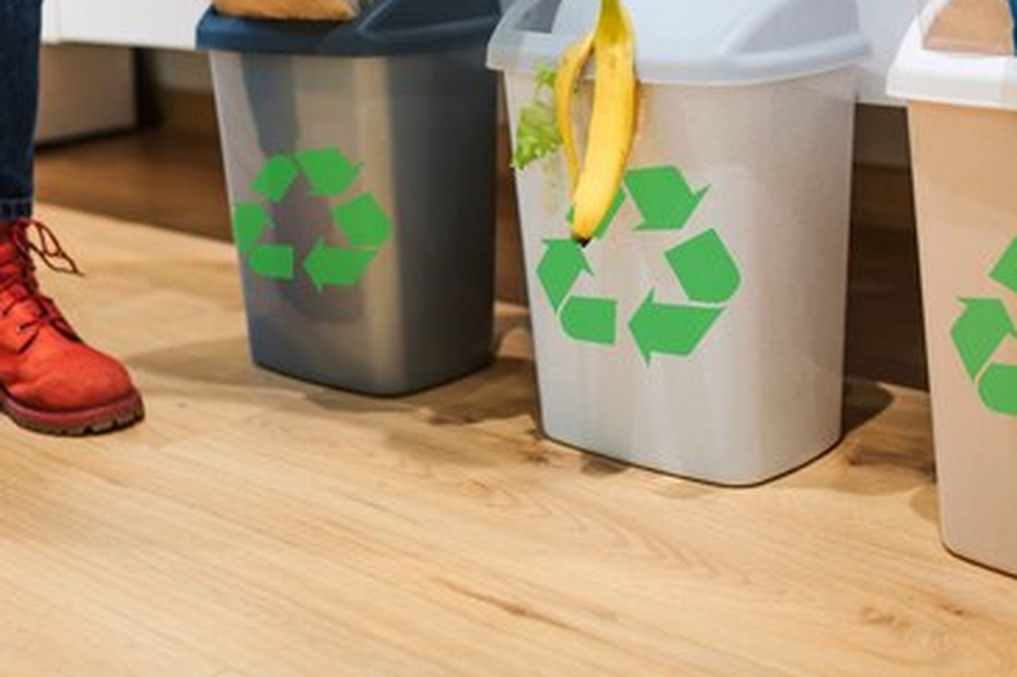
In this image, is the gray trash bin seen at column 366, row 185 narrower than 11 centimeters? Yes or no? No
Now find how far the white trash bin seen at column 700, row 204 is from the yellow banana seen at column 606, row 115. The yellow banana seen at column 606, row 115 and the white trash bin seen at column 700, row 204 sit about 9 centimeters from each other.
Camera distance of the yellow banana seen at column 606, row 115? The yellow banana seen at column 606, row 115 has a depth from the camera of 176 centimeters.
